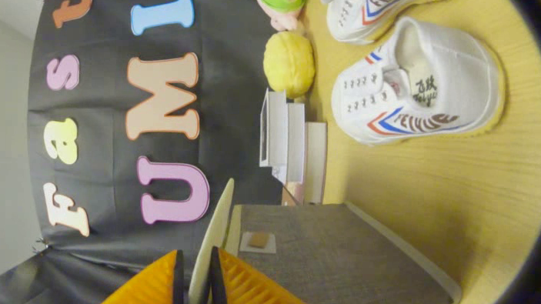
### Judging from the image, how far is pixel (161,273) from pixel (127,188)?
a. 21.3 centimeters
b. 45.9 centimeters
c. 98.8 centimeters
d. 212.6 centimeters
c

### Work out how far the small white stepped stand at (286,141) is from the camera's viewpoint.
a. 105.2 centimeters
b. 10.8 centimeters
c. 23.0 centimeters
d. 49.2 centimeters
d

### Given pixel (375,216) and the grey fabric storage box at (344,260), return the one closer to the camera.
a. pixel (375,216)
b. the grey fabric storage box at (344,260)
b

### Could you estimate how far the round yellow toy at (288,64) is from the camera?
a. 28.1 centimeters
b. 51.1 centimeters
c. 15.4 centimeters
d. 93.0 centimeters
b

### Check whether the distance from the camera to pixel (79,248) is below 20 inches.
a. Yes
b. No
b

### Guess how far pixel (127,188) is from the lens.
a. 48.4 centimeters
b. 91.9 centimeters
b

